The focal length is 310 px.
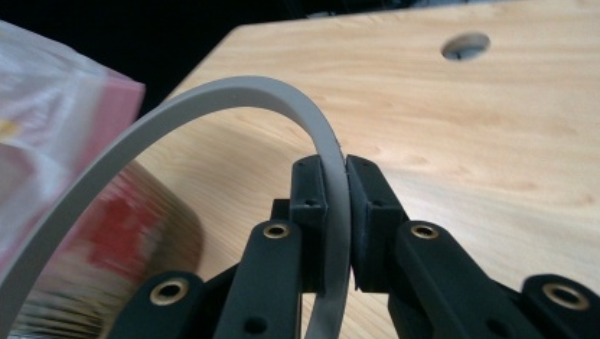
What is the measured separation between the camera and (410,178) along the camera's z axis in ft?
0.946

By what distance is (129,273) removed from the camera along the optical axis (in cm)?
28.1

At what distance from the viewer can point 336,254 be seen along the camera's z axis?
0.286ft

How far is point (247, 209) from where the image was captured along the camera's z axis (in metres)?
0.361

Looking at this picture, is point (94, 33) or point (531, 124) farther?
point (94, 33)

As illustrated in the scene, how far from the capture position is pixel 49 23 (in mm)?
1019

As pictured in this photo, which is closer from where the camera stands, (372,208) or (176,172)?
(372,208)

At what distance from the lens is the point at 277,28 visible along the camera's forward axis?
2.102 feet

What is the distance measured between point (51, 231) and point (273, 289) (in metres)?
0.179

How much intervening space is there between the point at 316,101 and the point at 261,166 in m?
0.117

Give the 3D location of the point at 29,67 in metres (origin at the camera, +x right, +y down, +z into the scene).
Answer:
(-0.167, -0.063, 0.193)

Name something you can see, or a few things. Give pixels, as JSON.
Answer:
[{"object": "grey ring", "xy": [234, 104]}]

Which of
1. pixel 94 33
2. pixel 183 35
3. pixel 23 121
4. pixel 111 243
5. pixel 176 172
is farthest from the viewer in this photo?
pixel 183 35

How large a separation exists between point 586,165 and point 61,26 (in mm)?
1382

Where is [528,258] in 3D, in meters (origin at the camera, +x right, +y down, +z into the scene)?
(0.154, 0.060, 0.209)

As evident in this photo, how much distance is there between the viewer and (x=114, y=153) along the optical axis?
19.2 cm

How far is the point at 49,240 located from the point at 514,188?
0.312 metres

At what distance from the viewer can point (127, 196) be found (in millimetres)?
276
